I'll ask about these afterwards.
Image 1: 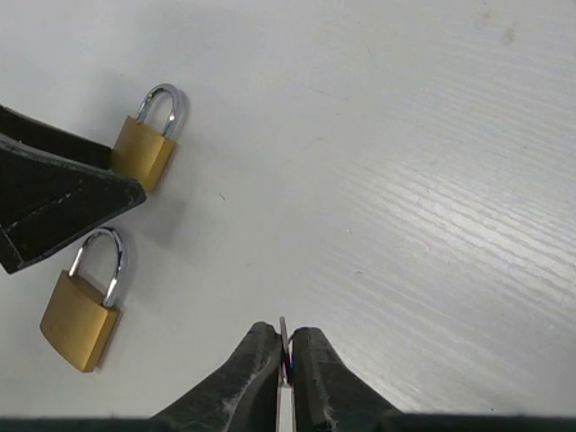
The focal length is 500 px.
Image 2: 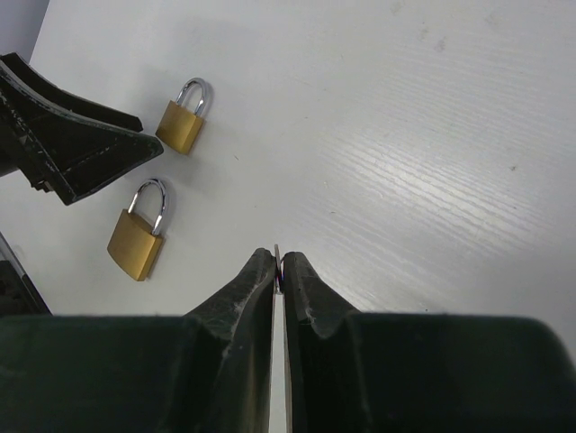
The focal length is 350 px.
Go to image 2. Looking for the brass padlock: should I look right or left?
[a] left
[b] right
a
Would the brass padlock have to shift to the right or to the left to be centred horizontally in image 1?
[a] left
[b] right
b
